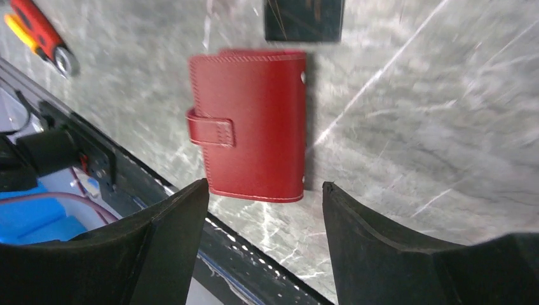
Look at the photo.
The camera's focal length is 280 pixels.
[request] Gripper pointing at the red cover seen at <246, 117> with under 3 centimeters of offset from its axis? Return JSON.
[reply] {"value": true}
